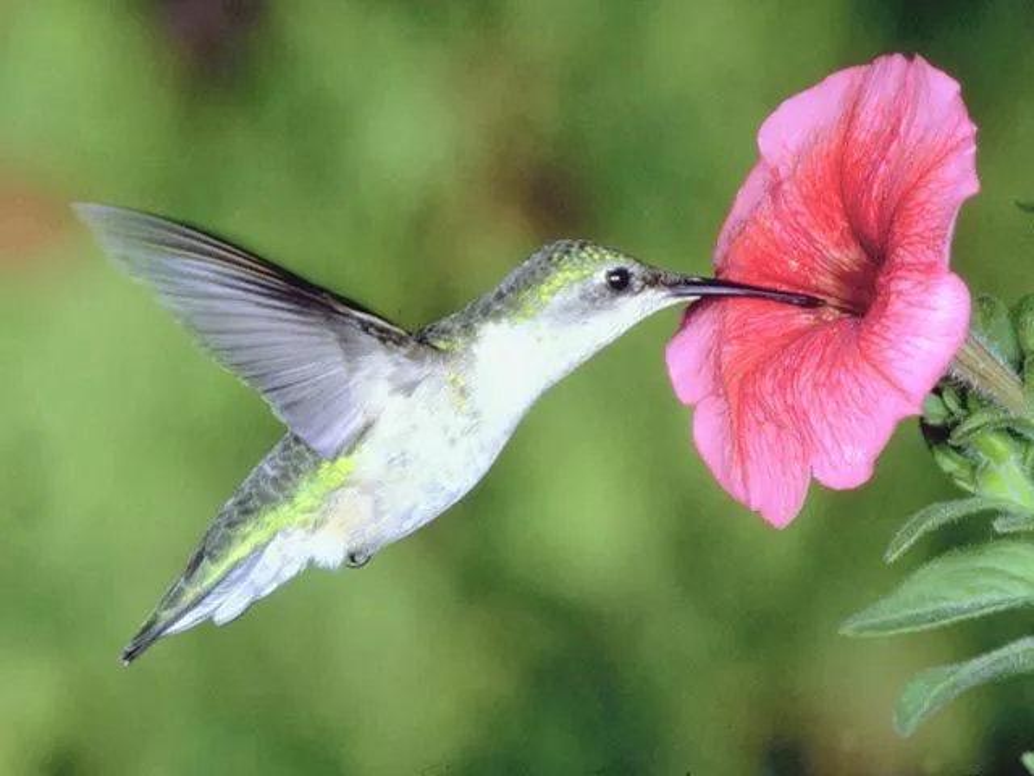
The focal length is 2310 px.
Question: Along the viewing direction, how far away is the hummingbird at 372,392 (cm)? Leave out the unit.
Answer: 27.7

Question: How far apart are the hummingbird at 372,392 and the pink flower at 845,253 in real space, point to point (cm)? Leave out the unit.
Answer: 5.9

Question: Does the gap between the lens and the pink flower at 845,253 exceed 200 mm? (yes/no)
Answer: yes

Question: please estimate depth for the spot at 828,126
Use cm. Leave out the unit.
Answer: 25.6

